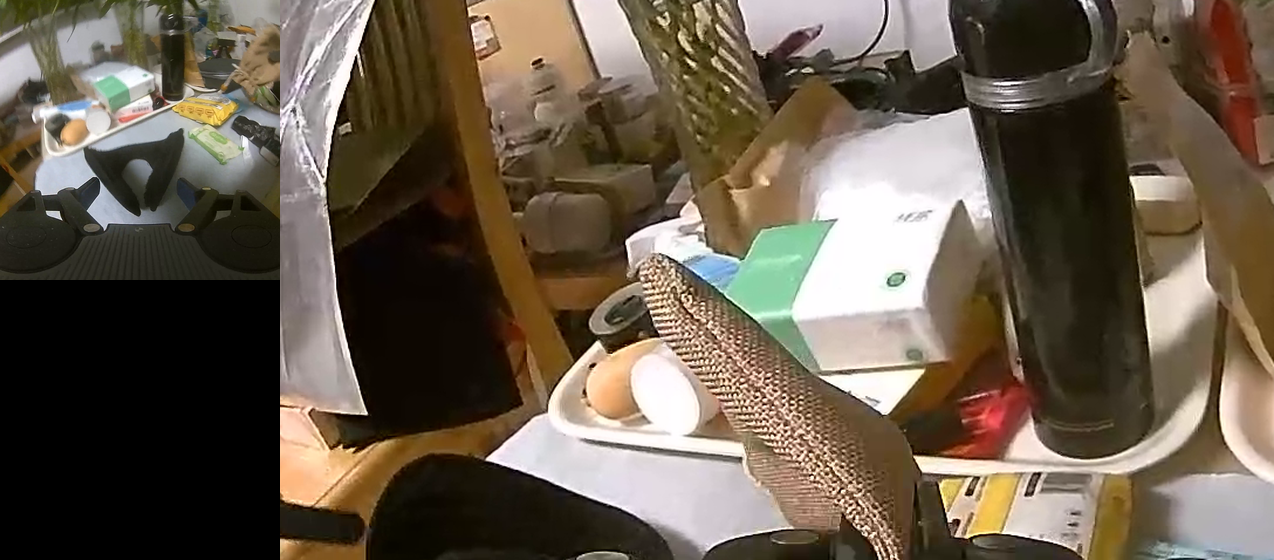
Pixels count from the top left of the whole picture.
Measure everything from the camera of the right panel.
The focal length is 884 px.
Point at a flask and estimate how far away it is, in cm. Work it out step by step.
Location: (1062, 227)
Endpoints: (992, 217), (1132, 189)
Size in pixels = √((1132 - 992)² + (217 - 189)²) = 143 px
True size ≈ 6.3 cm
Distance = focal length × true size / size in pixels = 884 × 6.3 / 143 = 38.9 cm
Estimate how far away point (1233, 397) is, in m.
0.424
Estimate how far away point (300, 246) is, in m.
0.646
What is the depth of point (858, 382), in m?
0.483
